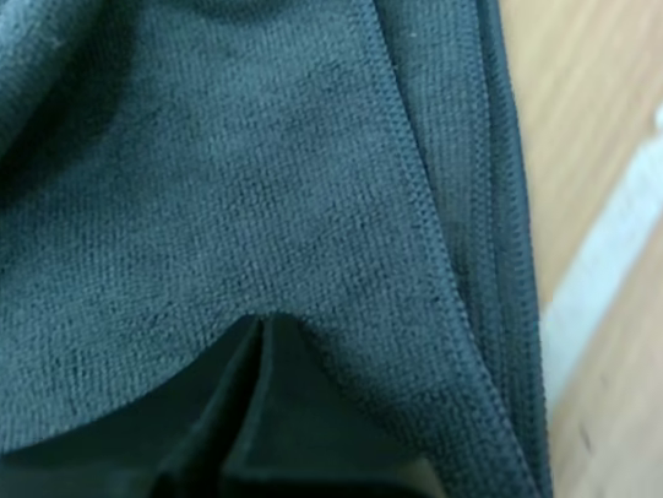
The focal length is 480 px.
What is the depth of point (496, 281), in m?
0.11
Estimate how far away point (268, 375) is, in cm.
8.2
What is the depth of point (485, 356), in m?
0.10
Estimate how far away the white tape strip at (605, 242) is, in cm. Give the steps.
Actual span ≈ 1.2 cm
Endpoints: (589, 233), (636, 259)
Apparent span = √((636 − 589)² + (259 − 233)²) = 54 px
Distance from the camera = focal length × actual span ÷ apparent span = 480 × 1.2 ÷ 54 = 10.7 cm
